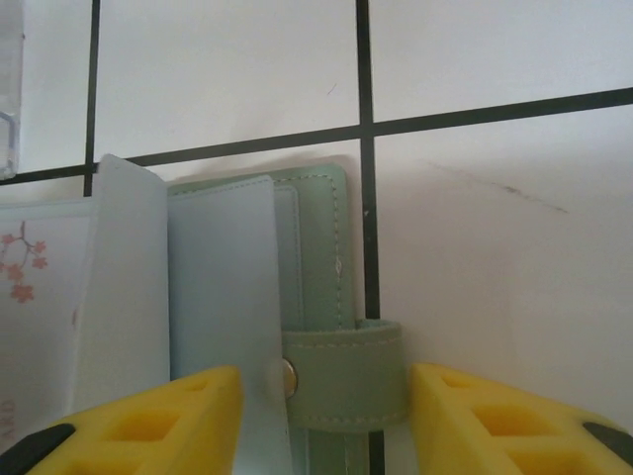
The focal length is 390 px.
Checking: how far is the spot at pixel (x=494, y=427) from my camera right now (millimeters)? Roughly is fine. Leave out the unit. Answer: 71
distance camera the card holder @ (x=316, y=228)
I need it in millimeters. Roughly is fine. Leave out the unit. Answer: 104
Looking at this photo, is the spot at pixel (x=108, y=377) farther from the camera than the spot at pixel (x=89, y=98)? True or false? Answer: False.
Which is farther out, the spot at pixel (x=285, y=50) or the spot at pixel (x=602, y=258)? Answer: spot at pixel (x=285, y=50)
